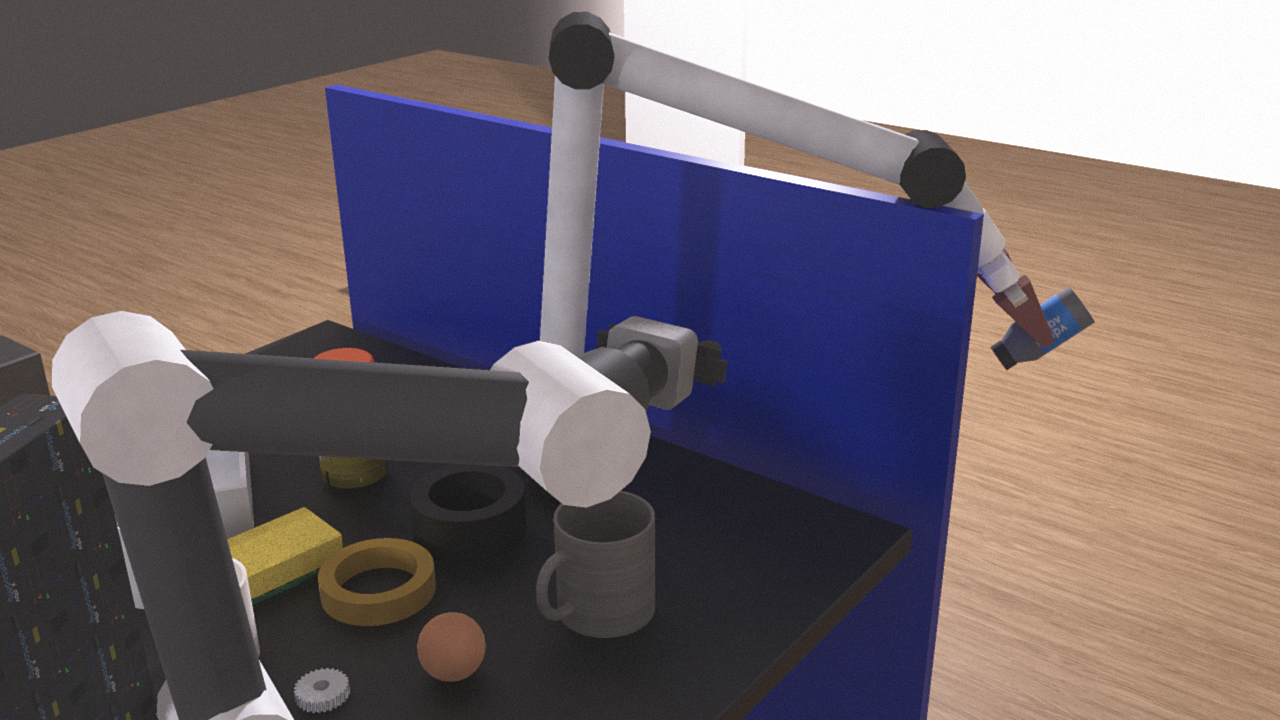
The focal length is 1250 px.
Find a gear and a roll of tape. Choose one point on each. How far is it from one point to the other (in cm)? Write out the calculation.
Gear: at (329, 693), depth ≈ 102.9 cm
Roll of tape: at (377, 603), depth ≈ 111.7 cm
Gap across the image ≈ 6.1 cm
Depth gap = 111.7 - 102.9 = 8.8 cm
Distance = sqrt(gap across the image^2 + depth gap^2) = sqrt(6.1^2 + 8.8^2) = 10.7 cm
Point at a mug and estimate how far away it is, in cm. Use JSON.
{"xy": [602, 571], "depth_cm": 107.7}
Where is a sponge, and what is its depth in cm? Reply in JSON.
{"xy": [284, 552], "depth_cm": 117.2}
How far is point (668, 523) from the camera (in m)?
1.274
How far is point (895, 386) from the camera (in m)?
1.274
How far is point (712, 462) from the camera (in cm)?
138.5
